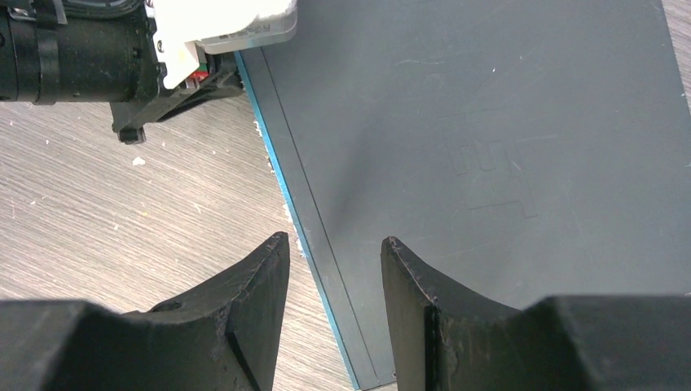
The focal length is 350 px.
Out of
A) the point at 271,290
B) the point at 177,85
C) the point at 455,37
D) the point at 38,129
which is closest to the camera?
the point at 271,290

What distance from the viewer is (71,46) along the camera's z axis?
148mm

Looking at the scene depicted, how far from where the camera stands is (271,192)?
303 mm

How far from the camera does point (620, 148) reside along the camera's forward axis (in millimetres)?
248

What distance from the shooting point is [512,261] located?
258mm

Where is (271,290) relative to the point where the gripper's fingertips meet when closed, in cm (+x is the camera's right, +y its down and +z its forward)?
(-1.9, 1.0, -4.0)

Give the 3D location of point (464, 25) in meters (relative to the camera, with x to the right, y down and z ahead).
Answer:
(0.086, -0.122, 0.245)

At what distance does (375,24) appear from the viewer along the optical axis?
0.247 meters

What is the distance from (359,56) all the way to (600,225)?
0.697 feet

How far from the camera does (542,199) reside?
0.253 m

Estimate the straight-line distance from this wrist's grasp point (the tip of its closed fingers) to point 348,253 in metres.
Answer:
0.116

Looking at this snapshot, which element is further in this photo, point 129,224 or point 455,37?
point 129,224

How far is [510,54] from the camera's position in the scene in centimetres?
24.6

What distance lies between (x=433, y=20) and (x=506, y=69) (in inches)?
2.44

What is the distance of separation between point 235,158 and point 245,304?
0.783 ft

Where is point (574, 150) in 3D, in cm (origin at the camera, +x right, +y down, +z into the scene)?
(16.7, -3.5, 24.9)

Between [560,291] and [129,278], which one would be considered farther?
[129,278]

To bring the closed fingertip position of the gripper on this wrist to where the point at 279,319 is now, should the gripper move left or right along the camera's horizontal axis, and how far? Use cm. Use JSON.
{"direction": "left", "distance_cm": 1.9}

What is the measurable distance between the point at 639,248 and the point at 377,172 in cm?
19.8

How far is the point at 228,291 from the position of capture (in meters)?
0.085

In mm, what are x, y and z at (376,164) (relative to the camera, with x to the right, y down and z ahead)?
(25, -25, 256)

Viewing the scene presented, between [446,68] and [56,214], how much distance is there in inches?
13.79

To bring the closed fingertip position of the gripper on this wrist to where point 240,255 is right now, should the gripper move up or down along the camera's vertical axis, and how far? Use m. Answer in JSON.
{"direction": "down", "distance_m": 0.031}

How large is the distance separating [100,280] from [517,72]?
1.262 ft

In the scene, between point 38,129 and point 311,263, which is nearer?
point 311,263

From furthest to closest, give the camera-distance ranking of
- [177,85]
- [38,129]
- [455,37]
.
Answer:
[38,129] → [455,37] → [177,85]

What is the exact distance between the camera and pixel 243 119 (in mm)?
298
